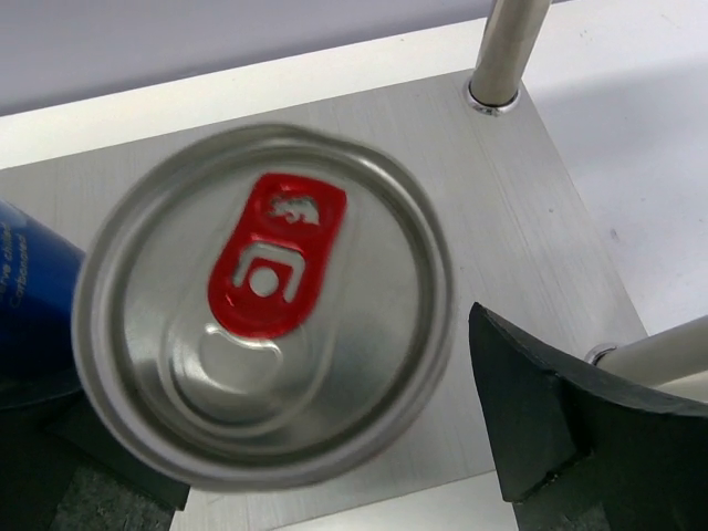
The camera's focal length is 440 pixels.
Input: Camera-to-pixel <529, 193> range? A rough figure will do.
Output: The camera sees pixel <529, 193> at a depth of 0.21 m.
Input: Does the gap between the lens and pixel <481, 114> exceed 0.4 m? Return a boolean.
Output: false
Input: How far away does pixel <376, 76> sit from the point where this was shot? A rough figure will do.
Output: In camera coordinates, pixel <376, 76> has a depth of 0.32 m.
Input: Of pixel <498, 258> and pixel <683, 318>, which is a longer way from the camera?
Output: Comparing pixel <683, 318> and pixel <498, 258>, the more distant object is pixel <683, 318>.
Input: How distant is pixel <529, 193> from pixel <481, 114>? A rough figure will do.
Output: The segment joining pixel <481, 114> and pixel <529, 193> has a length of 0.05 m.
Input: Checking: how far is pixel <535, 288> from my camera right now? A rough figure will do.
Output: The camera depth at pixel <535, 288> is 0.19 m.
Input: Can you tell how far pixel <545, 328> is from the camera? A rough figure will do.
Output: Relative to the camera, pixel <545, 328> sits at a depth of 0.19 m.
